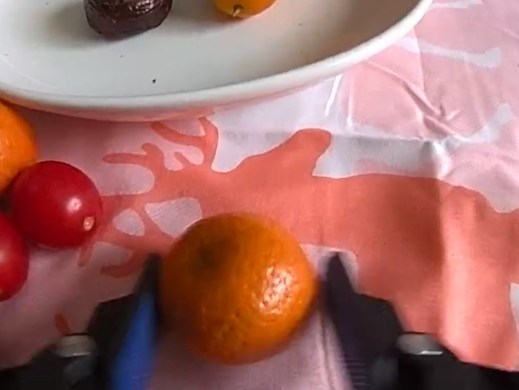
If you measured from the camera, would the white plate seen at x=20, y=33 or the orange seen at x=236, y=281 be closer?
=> The orange is closer to the camera.
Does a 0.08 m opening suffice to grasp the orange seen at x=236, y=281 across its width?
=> Yes
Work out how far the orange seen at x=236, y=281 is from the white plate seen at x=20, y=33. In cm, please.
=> I'd say 17 cm.
